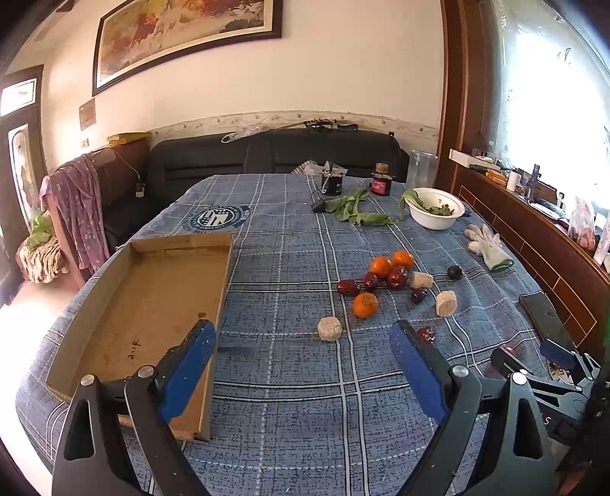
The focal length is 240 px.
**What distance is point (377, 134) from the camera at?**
51.4 inches

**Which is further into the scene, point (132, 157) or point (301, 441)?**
point (132, 157)

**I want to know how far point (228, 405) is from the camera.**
7.0 inches

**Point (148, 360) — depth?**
7.7 inches

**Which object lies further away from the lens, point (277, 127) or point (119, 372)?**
point (277, 127)

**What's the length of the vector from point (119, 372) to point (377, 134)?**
63.0 inches

